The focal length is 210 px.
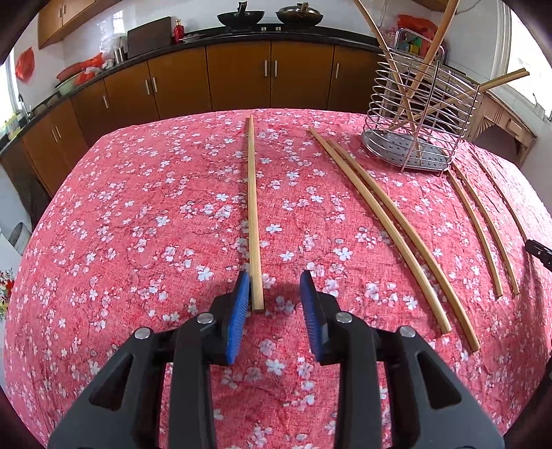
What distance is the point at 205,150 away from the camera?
22.4cm

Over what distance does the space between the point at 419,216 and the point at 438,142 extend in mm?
244

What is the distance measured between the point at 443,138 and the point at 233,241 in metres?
0.439

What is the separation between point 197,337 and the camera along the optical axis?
65 mm

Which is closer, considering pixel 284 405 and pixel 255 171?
pixel 284 405

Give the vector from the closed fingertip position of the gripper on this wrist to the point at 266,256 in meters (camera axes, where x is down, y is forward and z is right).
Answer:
(-0.013, 0.010, -0.006)

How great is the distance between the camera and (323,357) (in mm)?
64

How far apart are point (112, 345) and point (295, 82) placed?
4.553 ft

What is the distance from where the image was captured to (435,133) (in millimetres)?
308

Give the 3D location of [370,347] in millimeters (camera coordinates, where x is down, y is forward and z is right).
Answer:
(42, 59, 32)

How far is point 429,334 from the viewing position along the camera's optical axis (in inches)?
3.97

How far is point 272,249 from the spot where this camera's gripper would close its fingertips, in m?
0.023

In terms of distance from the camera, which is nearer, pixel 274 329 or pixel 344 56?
pixel 274 329

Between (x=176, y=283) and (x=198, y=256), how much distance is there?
24mm

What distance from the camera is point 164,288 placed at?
0.401 feet

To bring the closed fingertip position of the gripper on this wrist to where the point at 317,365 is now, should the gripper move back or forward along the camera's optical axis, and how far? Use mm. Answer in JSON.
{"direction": "back", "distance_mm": 34}

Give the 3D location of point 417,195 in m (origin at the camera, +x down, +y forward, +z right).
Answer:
(-0.031, 0.186, 0.149)

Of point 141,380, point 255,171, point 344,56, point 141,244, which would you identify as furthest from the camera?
point 344,56

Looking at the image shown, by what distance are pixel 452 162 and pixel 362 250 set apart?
0.256 metres

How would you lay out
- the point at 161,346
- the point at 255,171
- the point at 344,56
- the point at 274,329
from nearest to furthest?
1. the point at 161,346
2. the point at 274,329
3. the point at 255,171
4. the point at 344,56

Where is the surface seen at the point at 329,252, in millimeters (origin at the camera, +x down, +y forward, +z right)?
(19, 143, 37)

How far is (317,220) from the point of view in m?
0.161

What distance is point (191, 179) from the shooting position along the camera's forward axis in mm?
191

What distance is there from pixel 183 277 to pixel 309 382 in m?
0.101

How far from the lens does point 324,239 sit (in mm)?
150

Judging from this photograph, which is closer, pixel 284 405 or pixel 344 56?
pixel 284 405

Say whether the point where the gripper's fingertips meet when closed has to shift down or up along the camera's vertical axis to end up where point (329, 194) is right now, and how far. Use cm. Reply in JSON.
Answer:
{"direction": "up", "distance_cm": 6.1}
